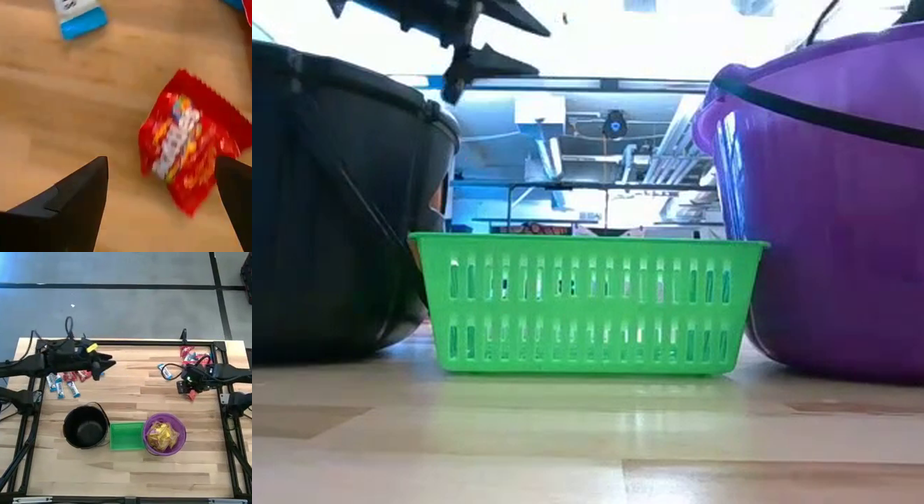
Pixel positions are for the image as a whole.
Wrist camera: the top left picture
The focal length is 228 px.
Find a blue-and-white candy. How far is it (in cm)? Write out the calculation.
Pixel: (77, 17)
Edges: (60, 20), (103, 11)
Span in the image = √((103 − 60)² + (20 − 11)²) = 44 px
Actual span ≈ 3.3 cm
Distance from the camera = focal length × actual span ÷ span in the image = 228 × 3.3 ÷ 44 = 17.1 cm
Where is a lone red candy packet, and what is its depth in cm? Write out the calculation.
Pixel: (194, 151)
Edges: (156, 175), (225, 99)
Span in the image = √((225 − 156)² + (175 − 99)²) = 103 px
Actual span ≈ 7.0 cm
Distance from the camera = focal length × actual span ÷ span in the image = 228 × 7.0 ÷ 103 = 15.5 cm
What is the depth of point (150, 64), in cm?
16.6
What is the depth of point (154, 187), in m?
0.174
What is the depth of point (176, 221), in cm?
17.4
